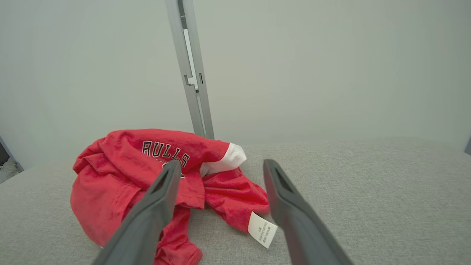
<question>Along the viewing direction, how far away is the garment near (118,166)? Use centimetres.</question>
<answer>22.6 centimetres</answer>
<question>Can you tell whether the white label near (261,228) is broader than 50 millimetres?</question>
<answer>no</answer>
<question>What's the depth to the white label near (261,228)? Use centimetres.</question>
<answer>22.1 centimetres</answer>
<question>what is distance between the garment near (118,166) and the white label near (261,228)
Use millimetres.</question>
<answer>169 millimetres</answer>
